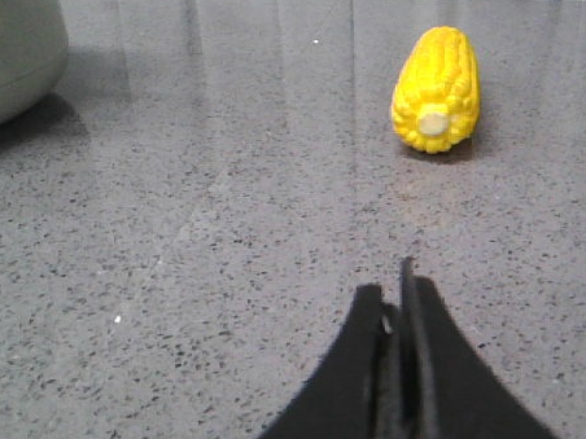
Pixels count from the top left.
1. Is the straight-line separation between the pot at column 21, row 42 and the gripper's fingertips more than 510mm?
(A) Yes (B) No
(B)
2. What 3D move in camera directions (left/right, up/down, forward/back) takes the corn at column 436, row 100 to the position of the pot at column 21, row 42?
(A) left by 233mm / down by 34mm / forward by 17mm (B) right by 233mm / down by 34mm / forward by 17mm (C) left by 233mm / up by 34mm / forward by 17mm (D) right by 233mm / up by 34mm / forward by 17mm
(C)
